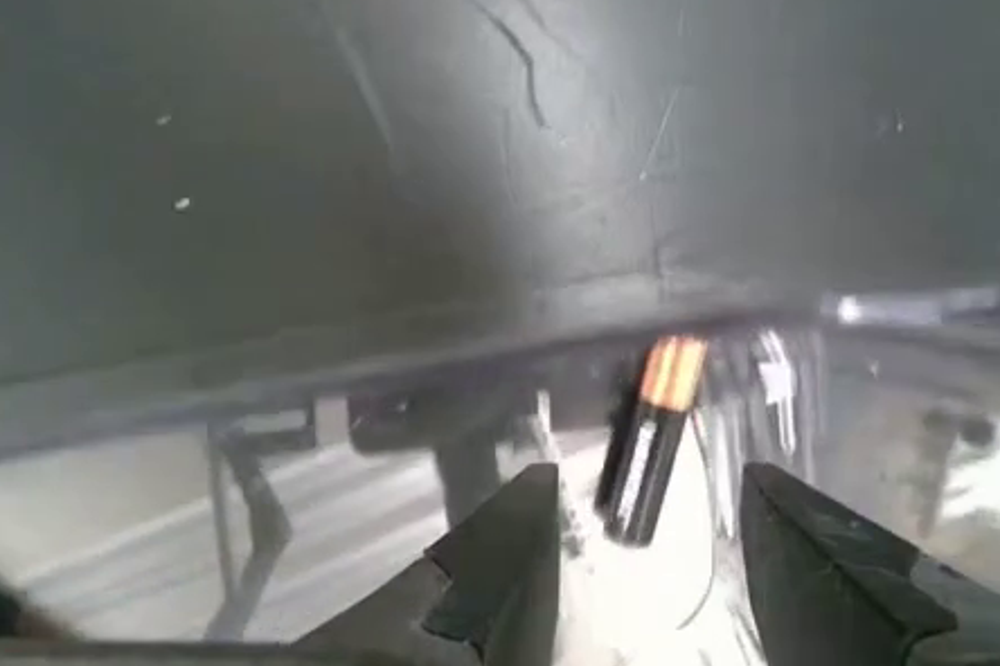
Q: Give me the range from the camera to the copper-tipped battery at (640, 457). [millimeters] No need to be exact. Number only.
A: 152
